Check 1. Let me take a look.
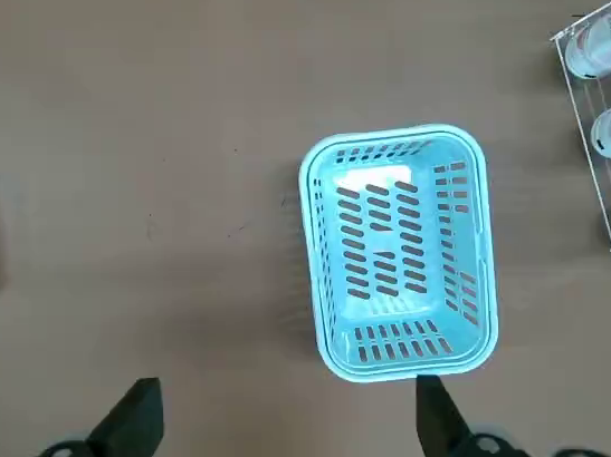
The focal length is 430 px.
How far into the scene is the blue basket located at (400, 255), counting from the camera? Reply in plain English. The blue basket located at (400, 255) sits about 61.3 cm away.
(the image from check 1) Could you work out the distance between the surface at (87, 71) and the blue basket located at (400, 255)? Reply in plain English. Around 51.7 cm.
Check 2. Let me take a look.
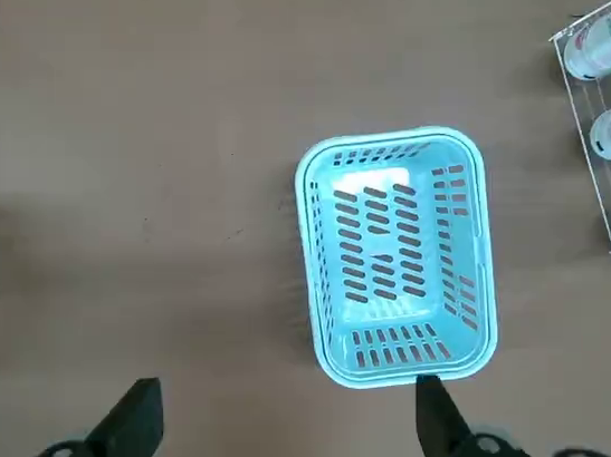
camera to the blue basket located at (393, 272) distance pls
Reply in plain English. Approximately 60.9 cm.
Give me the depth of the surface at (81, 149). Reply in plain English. It's roughly 62.1 cm from the lens.
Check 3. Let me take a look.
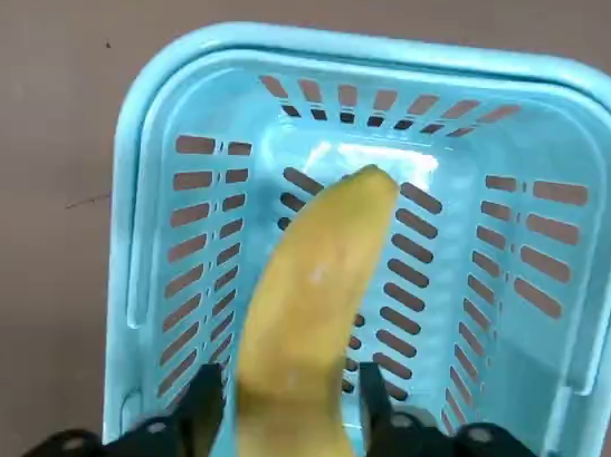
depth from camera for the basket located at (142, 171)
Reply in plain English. Close to 16.6 cm.
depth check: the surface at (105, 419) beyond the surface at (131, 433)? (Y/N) Y
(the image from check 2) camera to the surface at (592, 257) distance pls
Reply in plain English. 60.2 cm or so.
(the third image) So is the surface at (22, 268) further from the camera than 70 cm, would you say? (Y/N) N
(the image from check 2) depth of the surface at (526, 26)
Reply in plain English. The depth is 58.4 cm.
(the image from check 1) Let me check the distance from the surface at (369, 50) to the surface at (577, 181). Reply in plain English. Best guess: 34.8 cm.
